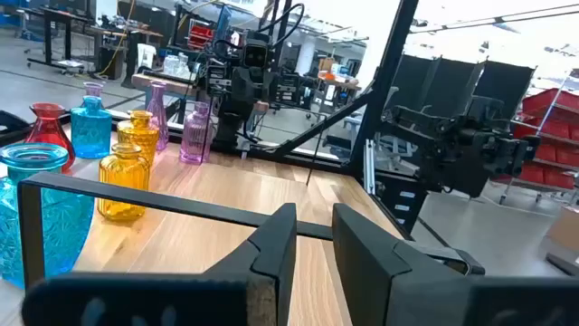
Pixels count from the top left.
Subtracting the camera distance of the yellow vase seen at (123, 167) from that of the round cyan vase seen at (33, 158), is the result negative or positive?
Negative.
Wiping the photo from its right edge toward its left edge, which gets reached sooner, the round cyan vase seen at (33, 158) or the yellow vase seen at (123, 167)?
The yellow vase.
Which way would a fan aimed from the yellow vase seen at (123, 167) at the round cyan vase seen at (33, 158) push the air, right or left as seen by the camera?
Left.
Which of the round cyan vase seen at (33, 158) or the yellow vase seen at (123, 167) could a straight wire from the camera reach using the shorter length?
The round cyan vase.
